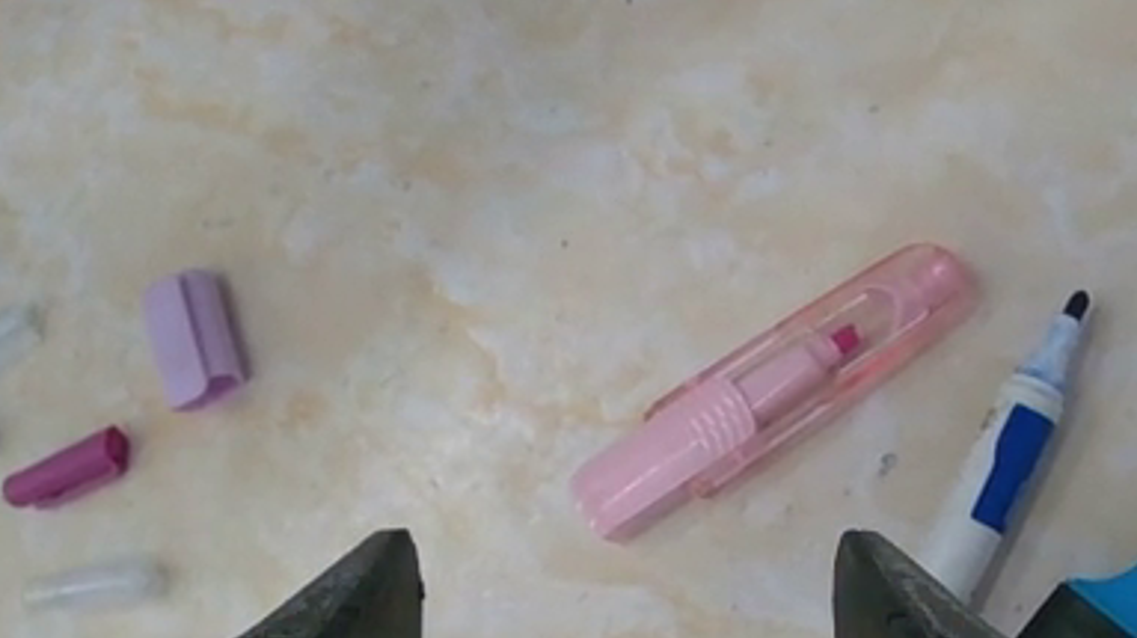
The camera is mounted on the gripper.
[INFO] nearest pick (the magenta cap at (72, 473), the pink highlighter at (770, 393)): The pink highlighter
